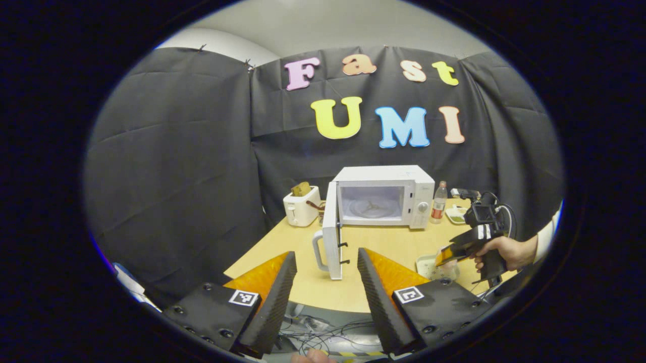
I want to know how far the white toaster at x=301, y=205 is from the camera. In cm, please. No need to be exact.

78

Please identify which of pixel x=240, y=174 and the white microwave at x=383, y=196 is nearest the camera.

white microwave at x=383, y=196

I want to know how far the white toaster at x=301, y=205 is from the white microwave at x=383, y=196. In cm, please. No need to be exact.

44

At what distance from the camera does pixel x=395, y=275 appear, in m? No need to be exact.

0.09

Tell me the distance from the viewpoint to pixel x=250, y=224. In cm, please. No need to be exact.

107

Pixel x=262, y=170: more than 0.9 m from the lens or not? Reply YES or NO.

YES

